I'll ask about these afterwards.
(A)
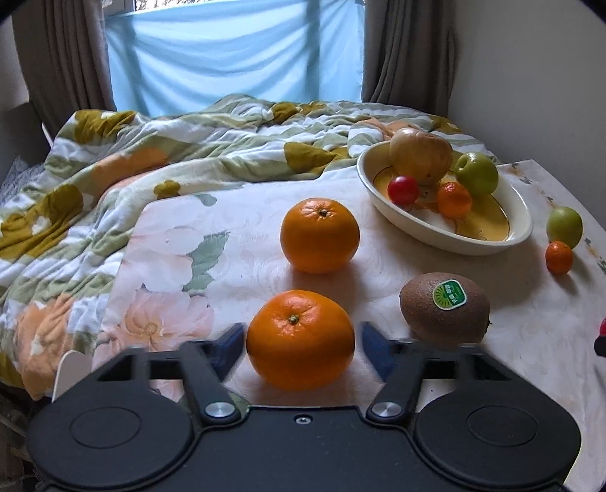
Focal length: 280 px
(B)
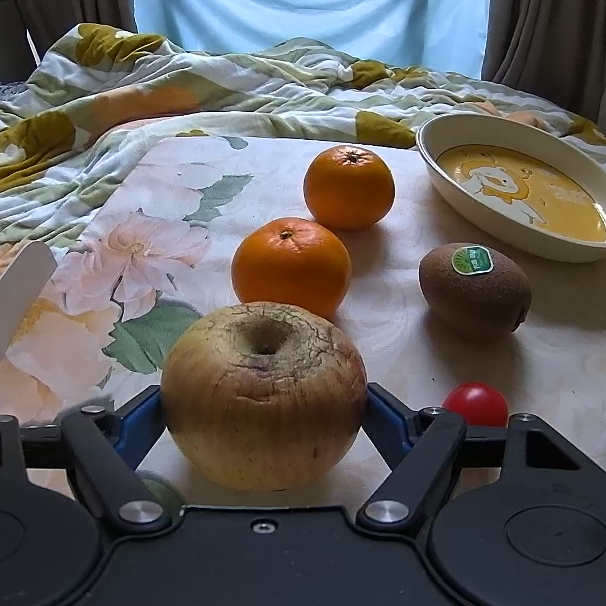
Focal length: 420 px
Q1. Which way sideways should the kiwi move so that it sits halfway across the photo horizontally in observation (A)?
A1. left

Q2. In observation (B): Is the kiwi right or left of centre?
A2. right

